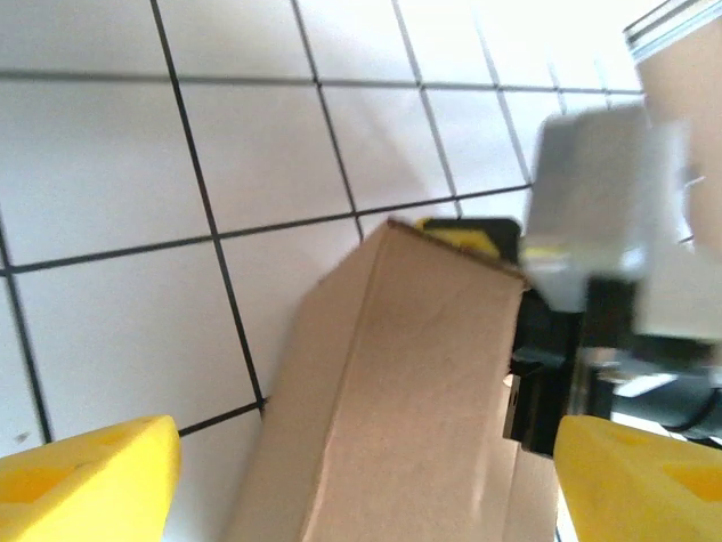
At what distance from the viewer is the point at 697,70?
57.6 cm

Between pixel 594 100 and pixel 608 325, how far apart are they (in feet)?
1.72

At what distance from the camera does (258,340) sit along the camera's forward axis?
26.6 centimetres

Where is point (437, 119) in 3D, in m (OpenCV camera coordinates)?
(0.065, -0.128, 0.381)

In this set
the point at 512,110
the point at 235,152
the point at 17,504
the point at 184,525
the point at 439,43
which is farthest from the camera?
the point at 512,110

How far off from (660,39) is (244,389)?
67.8 cm

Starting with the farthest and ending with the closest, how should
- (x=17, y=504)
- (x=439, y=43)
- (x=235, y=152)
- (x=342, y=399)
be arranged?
(x=439, y=43) > (x=235, y=152) > (x=342, y=399) > (x=17, y=504)

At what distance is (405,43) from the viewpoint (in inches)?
14.95

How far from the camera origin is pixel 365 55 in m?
0.35

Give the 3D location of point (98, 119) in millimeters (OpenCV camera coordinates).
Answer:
(-144, -83, 245)

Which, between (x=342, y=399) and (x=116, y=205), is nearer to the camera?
(x=342, y=399)

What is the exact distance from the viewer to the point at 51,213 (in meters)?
0.23

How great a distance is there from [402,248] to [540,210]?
47 mm

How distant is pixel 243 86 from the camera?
29.4cm

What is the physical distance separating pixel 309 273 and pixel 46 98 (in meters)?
0.17

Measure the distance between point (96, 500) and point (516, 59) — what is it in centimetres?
50.5

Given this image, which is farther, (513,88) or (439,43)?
(513,88)

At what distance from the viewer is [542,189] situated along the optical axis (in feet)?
0.34

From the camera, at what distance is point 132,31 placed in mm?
264

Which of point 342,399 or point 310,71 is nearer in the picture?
point 342,399

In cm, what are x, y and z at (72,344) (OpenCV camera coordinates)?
(-14.1, 3.6, 21.8)

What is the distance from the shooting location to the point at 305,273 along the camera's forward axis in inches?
11.41
